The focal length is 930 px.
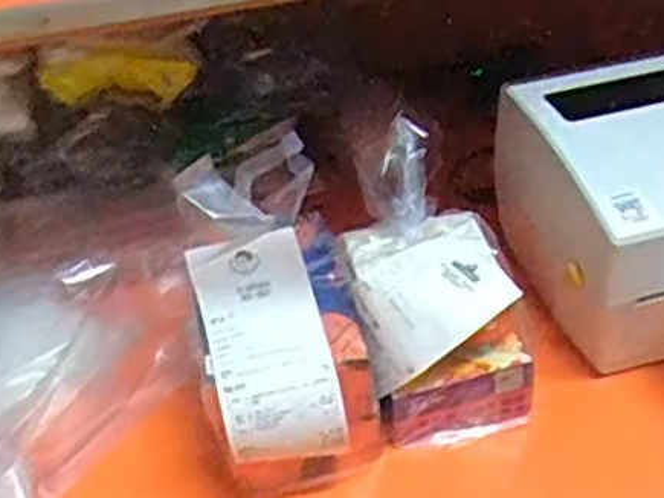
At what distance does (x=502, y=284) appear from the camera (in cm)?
67.8

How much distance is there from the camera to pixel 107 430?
2.491 ft

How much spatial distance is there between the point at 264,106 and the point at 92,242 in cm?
21.2

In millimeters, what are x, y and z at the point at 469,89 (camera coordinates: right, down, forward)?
(128, -149, 867)

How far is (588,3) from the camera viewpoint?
2.384 feet

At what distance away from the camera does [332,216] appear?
3.182 ft

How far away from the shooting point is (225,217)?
2.079ft

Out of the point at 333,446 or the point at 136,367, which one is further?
the point at 136,367

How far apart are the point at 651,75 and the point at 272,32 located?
0.336 m

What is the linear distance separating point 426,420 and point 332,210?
327 millimetres

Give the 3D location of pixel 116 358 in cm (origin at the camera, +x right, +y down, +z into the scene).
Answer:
(-17.7, 9.0, 76.8)

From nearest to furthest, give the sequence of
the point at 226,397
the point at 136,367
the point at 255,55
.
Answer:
the point at 226,397 < the point at 136,367 < the point at 255,55

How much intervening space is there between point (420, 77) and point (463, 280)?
0.269m

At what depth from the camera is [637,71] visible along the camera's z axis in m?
0.781

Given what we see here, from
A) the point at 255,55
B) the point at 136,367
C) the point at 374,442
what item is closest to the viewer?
the point at 374,442

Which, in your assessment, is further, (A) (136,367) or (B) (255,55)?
(B) (255,55)

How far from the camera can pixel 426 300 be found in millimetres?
661

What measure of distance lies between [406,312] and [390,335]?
20 mm

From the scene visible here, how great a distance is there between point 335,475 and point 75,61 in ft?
1.567

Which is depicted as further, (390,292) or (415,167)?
(415,167)

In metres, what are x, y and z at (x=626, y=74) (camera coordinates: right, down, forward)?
(0.247, -0.147, 0.782)

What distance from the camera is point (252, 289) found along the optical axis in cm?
65.5

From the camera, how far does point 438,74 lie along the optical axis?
0.858m
